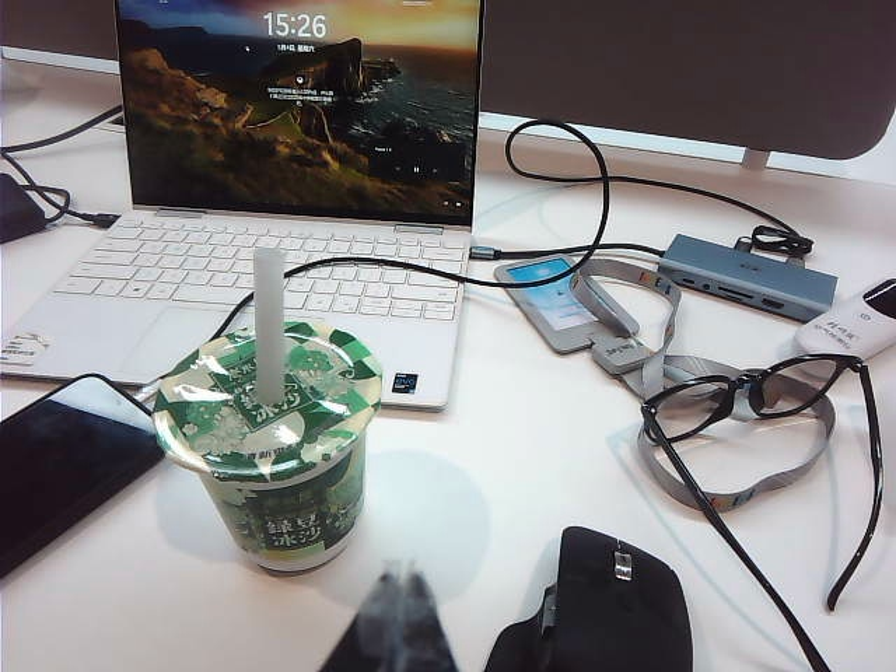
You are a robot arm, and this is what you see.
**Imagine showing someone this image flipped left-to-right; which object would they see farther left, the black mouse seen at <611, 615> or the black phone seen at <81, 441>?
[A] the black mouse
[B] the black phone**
A

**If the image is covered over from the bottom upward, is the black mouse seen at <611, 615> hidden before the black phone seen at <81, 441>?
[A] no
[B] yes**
B

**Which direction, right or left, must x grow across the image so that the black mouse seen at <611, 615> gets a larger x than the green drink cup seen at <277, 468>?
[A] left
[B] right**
B

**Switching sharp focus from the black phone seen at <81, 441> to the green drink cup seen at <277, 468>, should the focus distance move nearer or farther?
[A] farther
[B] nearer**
B

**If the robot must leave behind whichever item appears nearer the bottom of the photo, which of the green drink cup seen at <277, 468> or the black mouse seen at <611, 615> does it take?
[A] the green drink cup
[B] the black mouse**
A

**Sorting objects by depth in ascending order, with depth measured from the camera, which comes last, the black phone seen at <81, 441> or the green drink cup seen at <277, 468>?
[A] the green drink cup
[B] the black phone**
B

